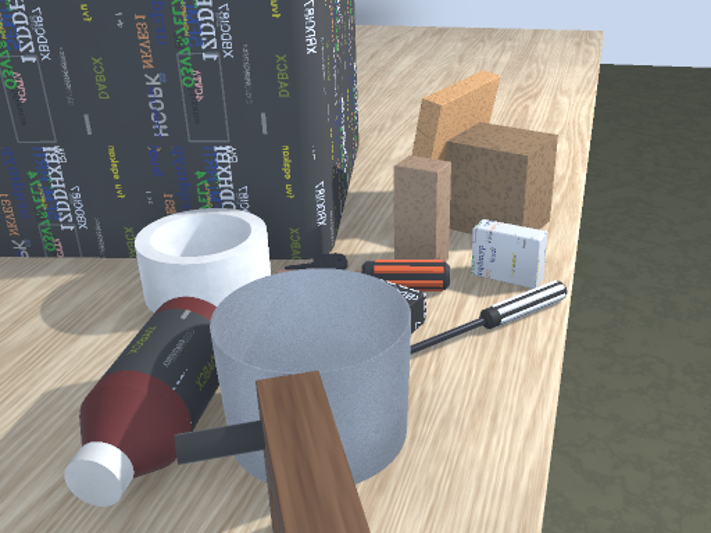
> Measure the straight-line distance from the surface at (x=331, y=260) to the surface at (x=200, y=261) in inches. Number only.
5.1
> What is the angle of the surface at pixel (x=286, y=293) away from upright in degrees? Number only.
1
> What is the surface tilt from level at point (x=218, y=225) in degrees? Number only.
90
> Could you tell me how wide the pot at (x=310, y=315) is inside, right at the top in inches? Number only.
4.2
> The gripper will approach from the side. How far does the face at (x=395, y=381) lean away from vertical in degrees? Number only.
2
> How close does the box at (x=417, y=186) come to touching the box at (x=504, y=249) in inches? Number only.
1.1
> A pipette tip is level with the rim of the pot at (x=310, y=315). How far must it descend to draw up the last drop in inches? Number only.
3.0
